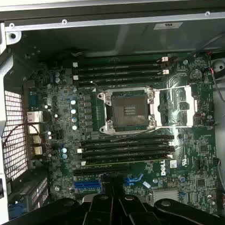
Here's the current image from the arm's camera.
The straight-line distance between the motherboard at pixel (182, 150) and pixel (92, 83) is 19 centimeters.
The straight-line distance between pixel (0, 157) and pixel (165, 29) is 23 centimeters.
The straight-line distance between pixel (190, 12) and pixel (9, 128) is 24 centimeters.
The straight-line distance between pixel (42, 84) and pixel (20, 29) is 15 centimeters.
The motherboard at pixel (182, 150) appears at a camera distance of 36 centimeters.
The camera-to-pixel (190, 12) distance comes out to 22 centimeters.
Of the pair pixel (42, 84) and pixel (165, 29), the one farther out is pixel (42, 84).
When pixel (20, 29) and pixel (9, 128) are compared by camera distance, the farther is pixel (9, 128).
